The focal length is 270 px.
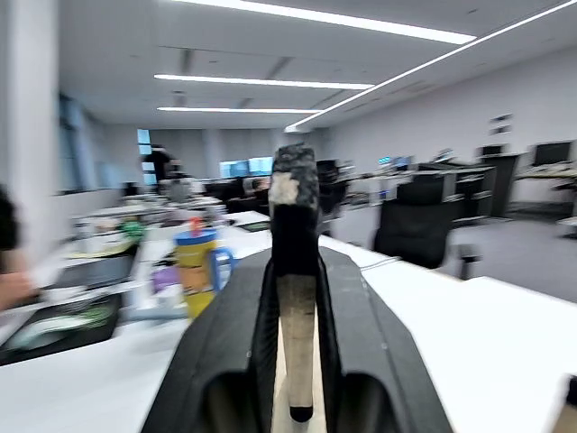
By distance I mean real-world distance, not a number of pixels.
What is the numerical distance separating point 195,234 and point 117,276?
0.587 m

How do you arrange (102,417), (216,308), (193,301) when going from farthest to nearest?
(193,301) > (102,417) > (216,308)

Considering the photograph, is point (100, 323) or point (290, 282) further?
point (100, 323)

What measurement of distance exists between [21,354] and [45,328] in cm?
5.6

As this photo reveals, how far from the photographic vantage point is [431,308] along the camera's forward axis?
22.75 inches

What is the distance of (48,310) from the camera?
695 mm

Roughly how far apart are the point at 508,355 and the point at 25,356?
85.0cm

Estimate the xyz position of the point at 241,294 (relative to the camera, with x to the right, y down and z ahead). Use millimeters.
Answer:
(-13, 15, 68)

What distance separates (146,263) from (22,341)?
1.625 feet

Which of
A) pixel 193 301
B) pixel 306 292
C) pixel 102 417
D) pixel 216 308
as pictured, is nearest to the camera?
pixel 216 308

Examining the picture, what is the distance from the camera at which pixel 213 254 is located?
0.492m

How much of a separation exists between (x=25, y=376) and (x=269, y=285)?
0.635 metres

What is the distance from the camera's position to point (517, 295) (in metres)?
0.598

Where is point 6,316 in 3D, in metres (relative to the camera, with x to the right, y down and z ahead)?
(-0.735, 0.207, 0.685)

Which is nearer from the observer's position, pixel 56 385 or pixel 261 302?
pixel 261 302

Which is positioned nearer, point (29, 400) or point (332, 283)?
point (332, 283)

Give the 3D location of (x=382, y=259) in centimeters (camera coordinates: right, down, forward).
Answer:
(28.9, 7.9, 89.0)

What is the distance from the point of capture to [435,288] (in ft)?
2.186

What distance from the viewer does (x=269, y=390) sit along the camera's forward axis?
2.64 inches

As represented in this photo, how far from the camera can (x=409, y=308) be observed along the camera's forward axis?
0.581 meters

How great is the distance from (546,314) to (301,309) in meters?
0.658

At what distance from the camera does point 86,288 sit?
814 mm

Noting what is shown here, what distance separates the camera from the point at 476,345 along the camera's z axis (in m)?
0.454
